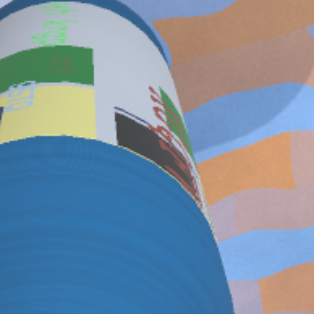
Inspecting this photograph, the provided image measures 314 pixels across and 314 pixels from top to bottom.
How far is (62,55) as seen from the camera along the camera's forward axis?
182 mm

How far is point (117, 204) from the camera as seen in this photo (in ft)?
0.421

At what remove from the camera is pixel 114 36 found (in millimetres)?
203

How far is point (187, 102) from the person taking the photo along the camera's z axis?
0.249 meters
